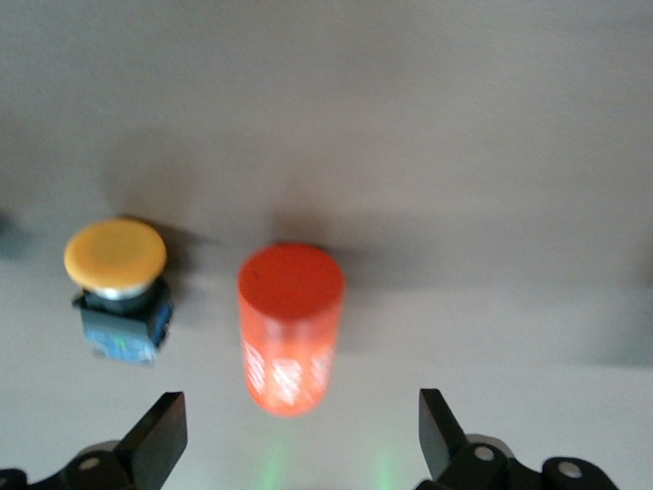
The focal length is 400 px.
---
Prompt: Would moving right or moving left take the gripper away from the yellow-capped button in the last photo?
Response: Right.

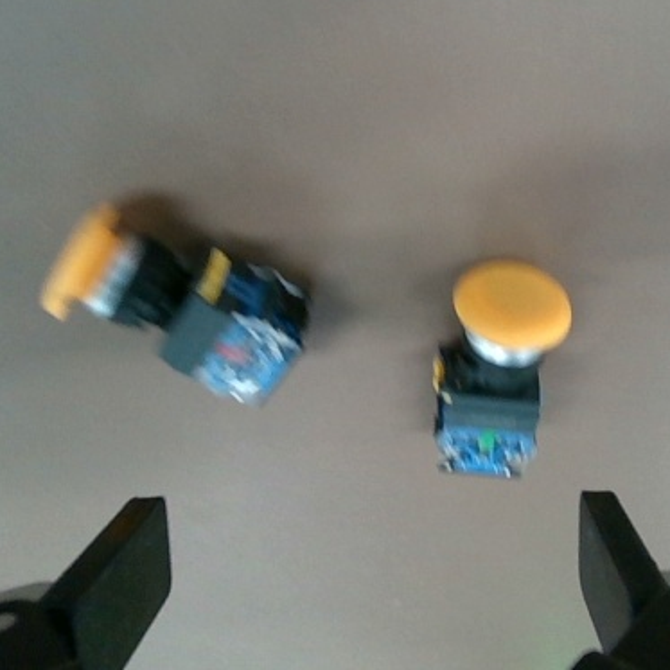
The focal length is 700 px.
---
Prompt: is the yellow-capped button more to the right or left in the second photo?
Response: Right.

